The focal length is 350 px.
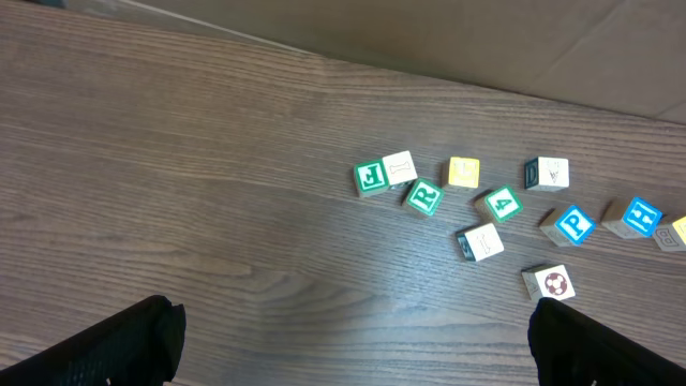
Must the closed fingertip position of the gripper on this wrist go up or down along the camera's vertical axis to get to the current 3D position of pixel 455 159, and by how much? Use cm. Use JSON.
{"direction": "up", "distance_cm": 6.9}

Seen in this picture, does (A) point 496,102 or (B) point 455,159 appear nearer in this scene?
(B) point 455,159

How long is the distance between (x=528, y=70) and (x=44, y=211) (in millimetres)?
549

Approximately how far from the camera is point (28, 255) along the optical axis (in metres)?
0.374

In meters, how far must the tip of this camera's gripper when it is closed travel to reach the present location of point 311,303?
0.281

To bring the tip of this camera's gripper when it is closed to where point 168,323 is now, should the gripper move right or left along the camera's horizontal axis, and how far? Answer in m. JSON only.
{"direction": "left", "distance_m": 0.047}

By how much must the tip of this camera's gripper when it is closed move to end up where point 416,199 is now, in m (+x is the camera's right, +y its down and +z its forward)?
(0.074, -0.028, 0.255)

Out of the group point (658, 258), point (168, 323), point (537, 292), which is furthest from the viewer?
point (658, 258)

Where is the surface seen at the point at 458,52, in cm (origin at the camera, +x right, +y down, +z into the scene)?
(12.1, -15.0, 36.6)

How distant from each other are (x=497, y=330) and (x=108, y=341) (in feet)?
1.204

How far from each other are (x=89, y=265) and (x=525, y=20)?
49.6cm

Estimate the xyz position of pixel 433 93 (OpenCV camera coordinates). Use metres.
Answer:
(0.105, -0.117, 0.406)

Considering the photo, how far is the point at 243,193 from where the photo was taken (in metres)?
0.386

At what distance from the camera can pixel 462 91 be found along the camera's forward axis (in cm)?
40.6

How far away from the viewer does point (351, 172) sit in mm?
389

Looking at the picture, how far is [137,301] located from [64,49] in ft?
1.054

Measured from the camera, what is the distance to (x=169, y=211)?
1.254 ft

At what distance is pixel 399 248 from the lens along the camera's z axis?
37.2 cm

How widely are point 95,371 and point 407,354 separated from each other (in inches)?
12.98

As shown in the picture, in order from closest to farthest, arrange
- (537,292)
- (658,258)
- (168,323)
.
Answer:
(168,323)
(537,292)
(658,258)

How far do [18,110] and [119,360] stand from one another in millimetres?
489

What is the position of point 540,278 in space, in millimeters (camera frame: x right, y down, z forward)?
(191, 82, 335)

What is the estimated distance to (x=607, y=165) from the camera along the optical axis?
0.387 meters

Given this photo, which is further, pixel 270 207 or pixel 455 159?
pixel 270 207

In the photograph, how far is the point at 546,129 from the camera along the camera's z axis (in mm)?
397

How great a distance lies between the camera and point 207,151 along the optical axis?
1.296ft

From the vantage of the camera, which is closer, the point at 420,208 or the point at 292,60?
the point at 420,208
